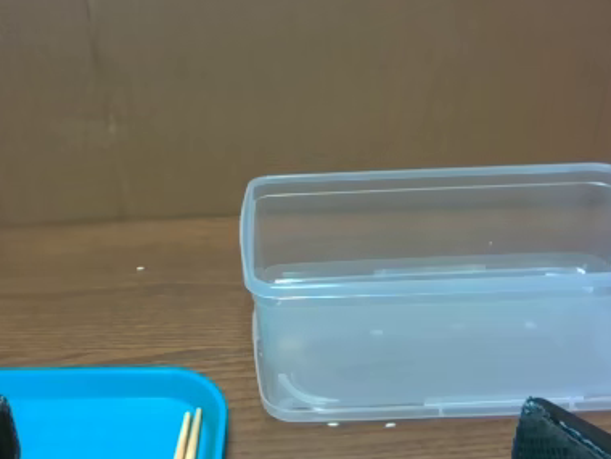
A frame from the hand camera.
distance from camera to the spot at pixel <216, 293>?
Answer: roughly 477 mm
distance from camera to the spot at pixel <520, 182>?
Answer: roughly 458 mm
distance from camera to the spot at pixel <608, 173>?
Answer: roughly 455 mm
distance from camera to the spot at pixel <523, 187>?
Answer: roughly 458 mm
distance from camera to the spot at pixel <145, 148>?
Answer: roughly 589 mm
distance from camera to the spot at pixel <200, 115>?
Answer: roughly 578 mm
